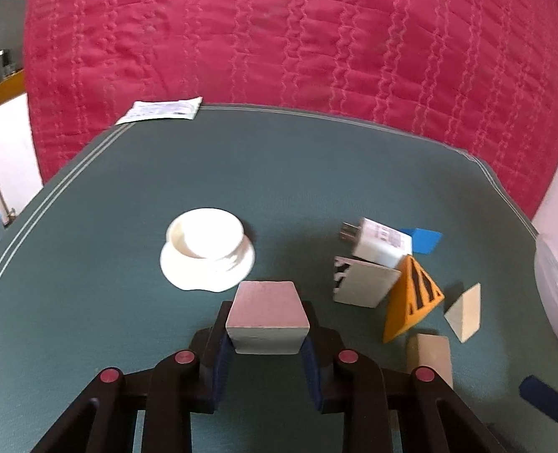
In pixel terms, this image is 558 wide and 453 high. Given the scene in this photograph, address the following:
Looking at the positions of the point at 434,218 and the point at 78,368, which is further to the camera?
the point at 434,218

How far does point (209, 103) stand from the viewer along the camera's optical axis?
18.19 inches

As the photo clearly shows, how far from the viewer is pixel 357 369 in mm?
69

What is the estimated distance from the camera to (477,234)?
24.5 centimetres

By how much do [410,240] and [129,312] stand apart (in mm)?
207

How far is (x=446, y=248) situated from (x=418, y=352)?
0.14 metres

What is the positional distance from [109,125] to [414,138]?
681mm

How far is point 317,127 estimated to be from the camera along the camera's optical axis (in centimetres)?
40.7

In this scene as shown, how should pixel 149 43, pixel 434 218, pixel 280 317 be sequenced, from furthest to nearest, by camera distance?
1. pixel 149 43
2. pixel 434 218
3. pixel 280 317

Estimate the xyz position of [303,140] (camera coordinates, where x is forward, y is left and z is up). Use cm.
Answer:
(35.5, -3.5, 12.4)

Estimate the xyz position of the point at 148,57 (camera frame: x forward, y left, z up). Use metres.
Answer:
(0.401, 0.264, 0.357)

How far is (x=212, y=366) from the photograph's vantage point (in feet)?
0.23

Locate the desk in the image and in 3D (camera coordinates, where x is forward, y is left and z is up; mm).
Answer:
[100, 282], at (144, 123, -37)

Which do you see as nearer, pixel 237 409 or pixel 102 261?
pixel 237 409

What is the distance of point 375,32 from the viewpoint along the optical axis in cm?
37.5

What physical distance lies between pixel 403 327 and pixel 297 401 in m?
0.07

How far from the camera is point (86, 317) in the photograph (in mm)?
123

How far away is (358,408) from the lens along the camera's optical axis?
0.05 metres
